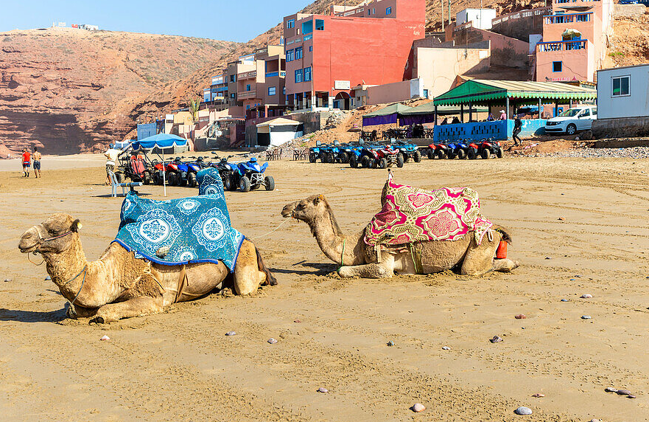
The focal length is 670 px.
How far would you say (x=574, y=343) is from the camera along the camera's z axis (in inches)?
225

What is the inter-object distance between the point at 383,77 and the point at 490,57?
11289mm

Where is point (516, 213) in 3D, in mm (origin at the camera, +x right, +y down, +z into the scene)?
(4009, 52, 13978)

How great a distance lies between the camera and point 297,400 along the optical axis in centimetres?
466

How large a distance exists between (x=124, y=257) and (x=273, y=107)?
6860 centimetres

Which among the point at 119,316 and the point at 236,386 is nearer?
the point at 236,386

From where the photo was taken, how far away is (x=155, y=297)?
7014 mm

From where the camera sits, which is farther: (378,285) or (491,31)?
(491,31)

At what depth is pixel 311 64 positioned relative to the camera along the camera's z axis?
66.2 metres

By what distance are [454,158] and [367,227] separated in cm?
2523

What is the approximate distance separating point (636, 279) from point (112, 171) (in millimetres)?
16699

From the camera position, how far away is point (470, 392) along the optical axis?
4727 mm

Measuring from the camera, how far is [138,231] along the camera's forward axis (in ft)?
23.3

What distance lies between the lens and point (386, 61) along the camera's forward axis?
68.8 meters

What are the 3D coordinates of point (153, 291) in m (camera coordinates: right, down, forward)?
(-1.79, 0.84, 7.01)

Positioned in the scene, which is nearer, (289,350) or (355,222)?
(289,350)

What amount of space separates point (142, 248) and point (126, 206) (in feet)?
1.89

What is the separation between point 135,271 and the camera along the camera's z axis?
273 inches

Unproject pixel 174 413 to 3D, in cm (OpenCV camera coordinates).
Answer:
(-100, 135, 449)

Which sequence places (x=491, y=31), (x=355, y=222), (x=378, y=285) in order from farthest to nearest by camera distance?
1. (x=491, y=31)
2. (x=355, y=222)
3. (x=378, y=285)

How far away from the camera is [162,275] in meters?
7.12

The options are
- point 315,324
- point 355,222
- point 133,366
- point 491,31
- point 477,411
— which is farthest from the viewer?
point 491,31

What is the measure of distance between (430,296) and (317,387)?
2.87 meters
